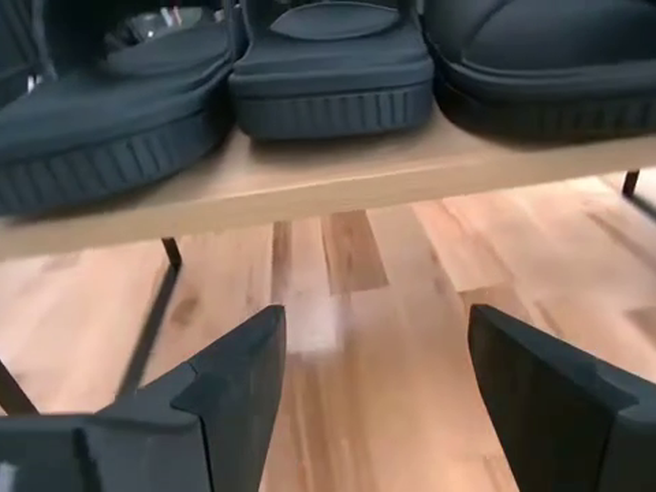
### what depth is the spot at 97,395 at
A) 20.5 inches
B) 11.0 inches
B) 11.0 inches

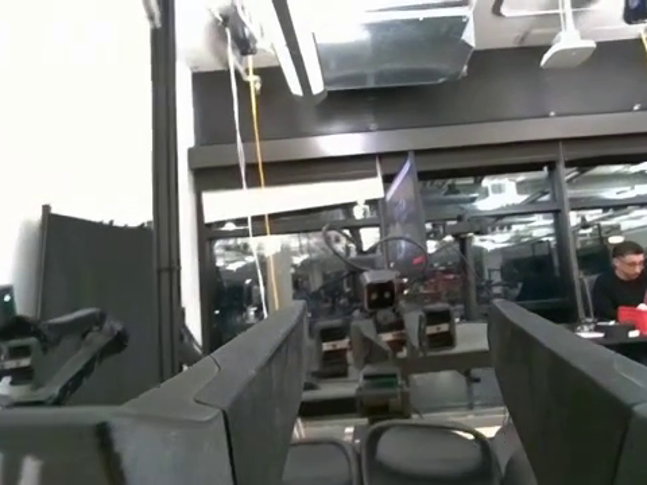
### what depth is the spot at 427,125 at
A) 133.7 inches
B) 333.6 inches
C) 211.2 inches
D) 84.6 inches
A) 133.7 inches

